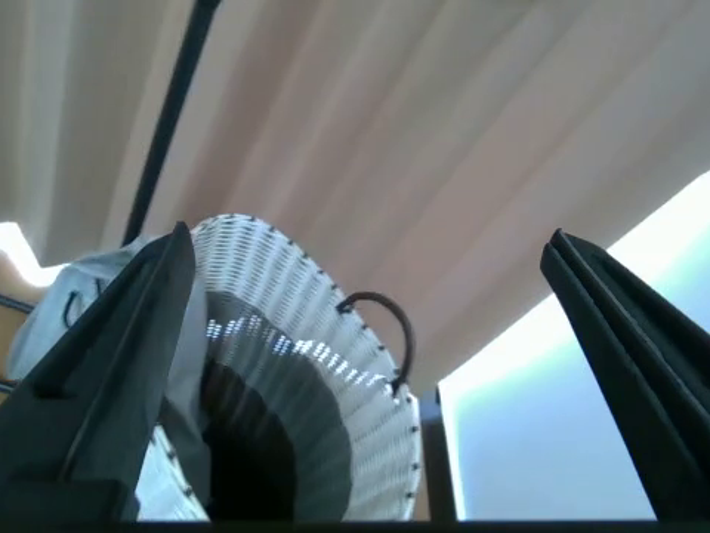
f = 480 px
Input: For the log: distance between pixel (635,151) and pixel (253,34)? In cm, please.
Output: 70.5 cm
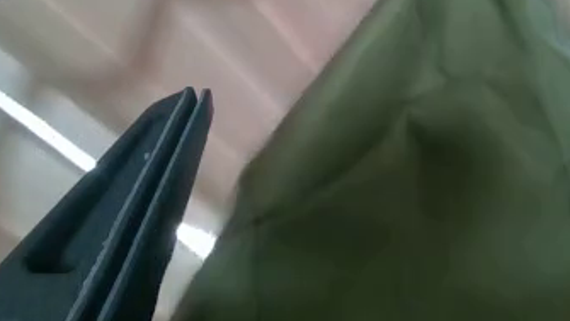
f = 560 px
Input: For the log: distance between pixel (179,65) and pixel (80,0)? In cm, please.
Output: 12.2 cm
